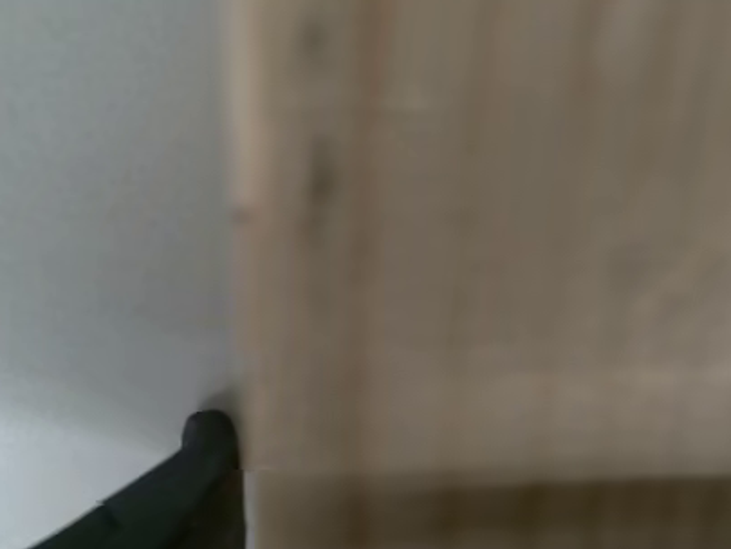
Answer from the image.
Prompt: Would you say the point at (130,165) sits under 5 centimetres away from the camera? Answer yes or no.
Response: No.

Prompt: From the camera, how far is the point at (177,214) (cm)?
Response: Around 10.6 centimetres.

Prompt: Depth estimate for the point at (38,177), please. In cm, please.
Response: Around 10.3 centimetres.

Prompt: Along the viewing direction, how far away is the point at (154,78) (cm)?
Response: Around 9.9 centimetres.

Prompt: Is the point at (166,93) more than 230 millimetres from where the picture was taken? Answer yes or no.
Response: No.

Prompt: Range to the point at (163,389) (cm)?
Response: Around 11.5 centimetres.

